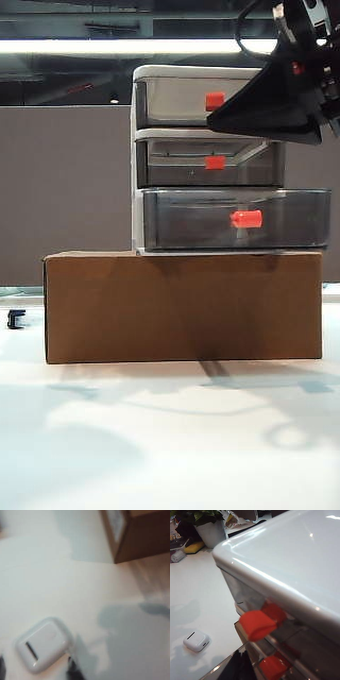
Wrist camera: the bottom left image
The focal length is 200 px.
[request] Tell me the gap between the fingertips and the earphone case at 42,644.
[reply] 13.0 centimetres
